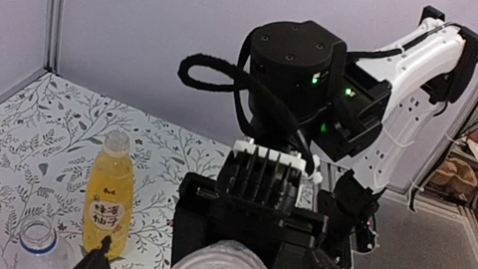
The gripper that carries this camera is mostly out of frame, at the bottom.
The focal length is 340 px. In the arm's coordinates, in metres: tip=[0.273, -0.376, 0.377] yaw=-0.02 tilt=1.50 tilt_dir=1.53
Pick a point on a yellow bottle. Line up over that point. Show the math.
Yellow bottle: at (110, 192)
Going straight down, the gripper lands: below the image
Gap right in the image: about -0.054 m
Gap up in the image: about 0.214 m
Image right, in the arm's axes = (cos(yaw), sin(yaw)) = (cos(-0.02), sin(-0.02)) = (1.000, -0.020)
Image up, in the arm's axes = (-sin(yaw), cos(yaw)) = (0.020, 1.000)
Move = gap right * image right + gap up * image up = -0.054 * (1.000, -0.020) + 0.214 * (0.020, 1.000) = (-0.050, 0.215) m
Target = tip + move = (0.273, -0.376) + (-0.050, 0.215) = (0.223, -0.161) m
Length of the move = sqrt((-0.050)^2 + 0.215^2) = 0.221 m
Already lined up (within 0.02 m)? 0.221 >= 0.02, so no
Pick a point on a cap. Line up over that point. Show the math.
Cap: at (116, 140)
Going straight down, the gripper lands: below the image
Gap right in the image: about -0.060 m
Gap up in the image: about 0.237 m
Image right, in the arm's axes = (cos(yaw), sin(yaw)) = (cos(-0.02), sin(-0.02)) = (1.000, -0.020)
Image up, in the arm's axes = (-sin(yaw), cos(yaw)) = (0.020, 1.000)
Move = gap right * image right + gap up * image up = -0.060 * (1.000, -0.020) + 0.237 * (0.020, 1.000) = (-0.055, 0.238) m
Target = tip + move = (0.273, -0.376) + (-0.055, 0.238) = (0.218, -0.138) m
Length of the move = sqrt((-0.055)^2 + 0.238^2) = 0.244 m
Already lined up (within 0.02 m)? 0.244 >= 0.02, so no
